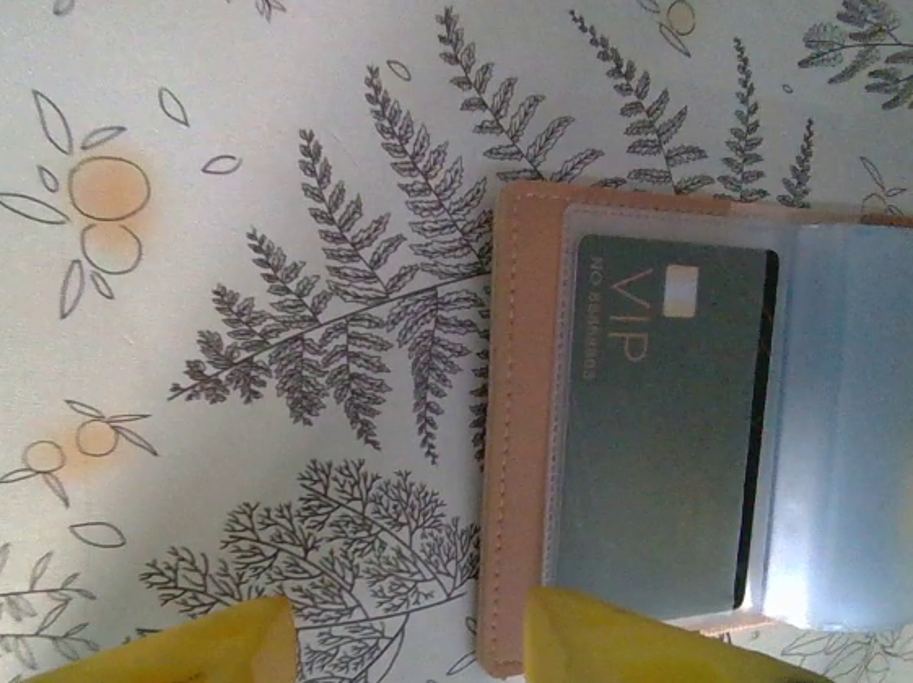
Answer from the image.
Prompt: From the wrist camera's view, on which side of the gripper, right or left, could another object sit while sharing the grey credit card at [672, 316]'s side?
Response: Right.

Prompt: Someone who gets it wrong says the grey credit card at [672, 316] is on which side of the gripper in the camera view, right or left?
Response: Left.

